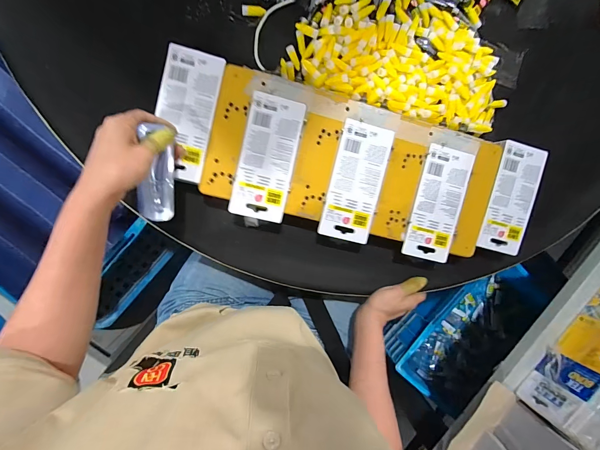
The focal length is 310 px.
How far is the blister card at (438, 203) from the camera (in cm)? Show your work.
Opposite edges: (453, 149), (422, 259)
Actual size ≈ 16.2 cm
Size in the image = √((453 - 422)² + (259 - 149)²) = 114 px
Depth = focal length × actual size / size in the image = 310 × 16.2 / 114 = 44.1 cm
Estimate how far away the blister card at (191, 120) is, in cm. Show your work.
Opposite edges: (203, 52), (175, 177)
Actual size ≈ 16.2 cm
Size in the image = √((203 - 175)² + (177 - 52)²) = 128 px
Depth = focal length × actual size / size in the image = 310 × 16.2 / 128 = 39.2 cm
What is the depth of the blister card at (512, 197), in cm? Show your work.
Opposite edges: (524, 144), (496, 251)
Actual size ≈ 16.4 cm
Size in the image = √((524 - 496)² + (251 - 144)²) = 111 px
Depth = focal length × actual size / size in the image = 310 × 16.4 / 111 = 45.8 cm
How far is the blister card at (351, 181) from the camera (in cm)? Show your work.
Opposite edges: (371, 124), (341, 239)
Actual size ≈ 16.2 cm
Size in the image = √((371 - 341)² + (239 - 124)²) = 119 px
Depth = focal length × actual size / size in the image = 310 × 16.2 / 119 = 42.2 cm
